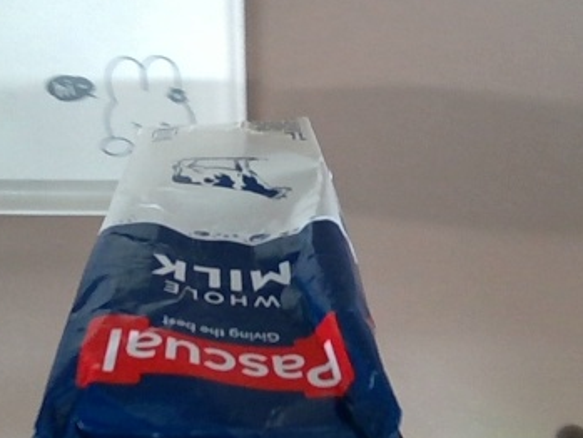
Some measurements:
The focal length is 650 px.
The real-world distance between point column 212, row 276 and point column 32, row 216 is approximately 29.7 centimeters.
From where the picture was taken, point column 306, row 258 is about 17.5 centimeters away.
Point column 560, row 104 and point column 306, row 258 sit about 27.0 centimeters from each other.
